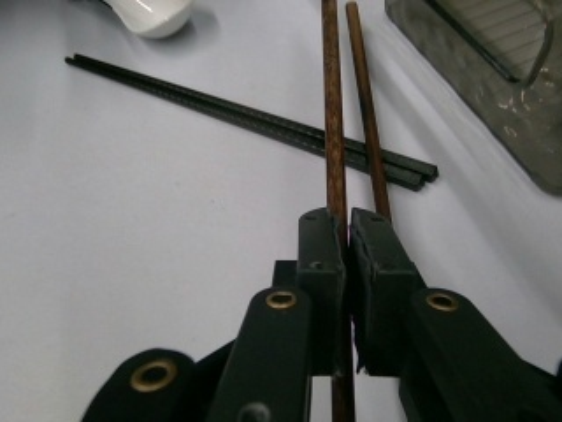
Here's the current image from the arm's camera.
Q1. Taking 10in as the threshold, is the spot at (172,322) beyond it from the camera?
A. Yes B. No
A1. B

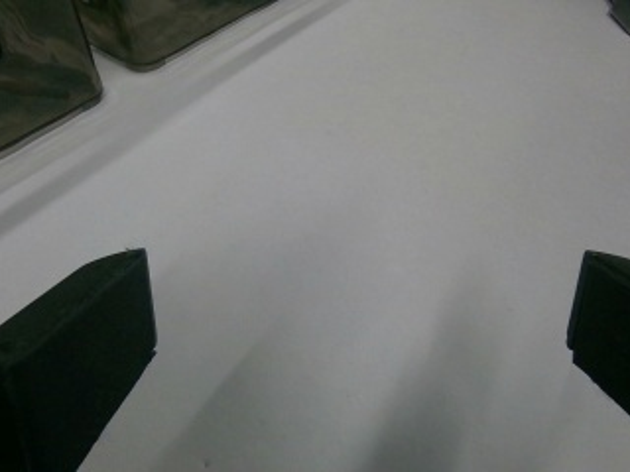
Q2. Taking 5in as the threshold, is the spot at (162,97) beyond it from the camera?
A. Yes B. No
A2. A

